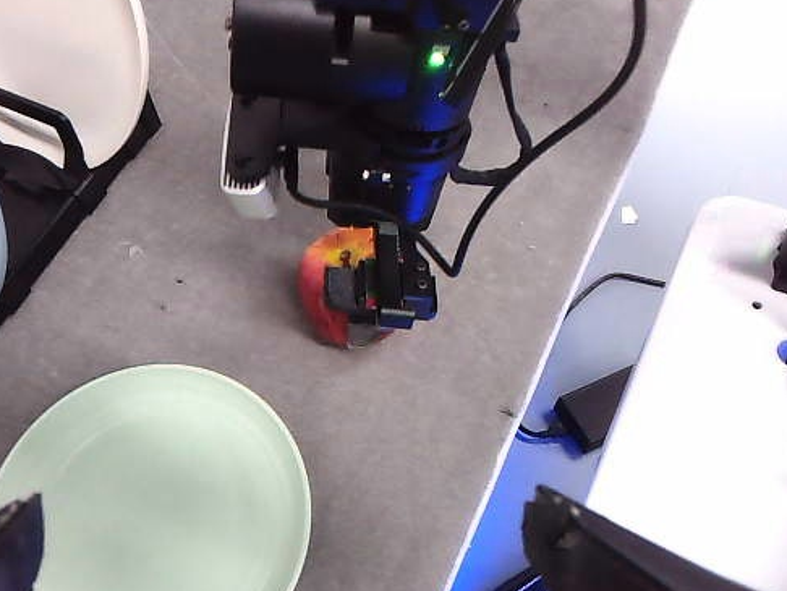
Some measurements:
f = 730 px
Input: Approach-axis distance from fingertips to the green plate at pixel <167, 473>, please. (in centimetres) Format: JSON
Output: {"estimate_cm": 30.5}
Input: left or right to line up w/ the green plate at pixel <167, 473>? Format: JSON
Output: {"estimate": "left"}
